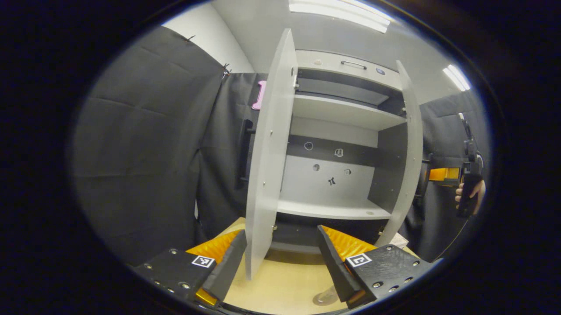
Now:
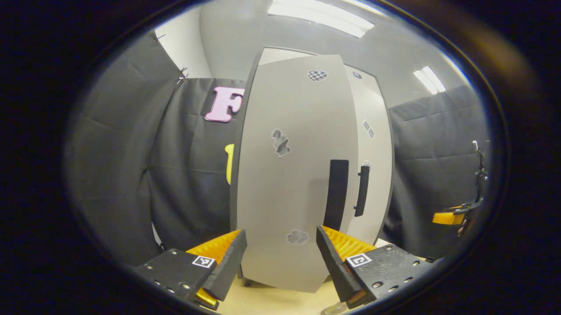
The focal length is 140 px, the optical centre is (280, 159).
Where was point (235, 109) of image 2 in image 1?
hidden
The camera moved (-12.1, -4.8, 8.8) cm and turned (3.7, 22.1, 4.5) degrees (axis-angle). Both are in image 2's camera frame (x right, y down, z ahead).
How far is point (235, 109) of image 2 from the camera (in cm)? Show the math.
Same point in image 1: hidden, so can't triangulate
Depth by eye ~ 61.1 cm
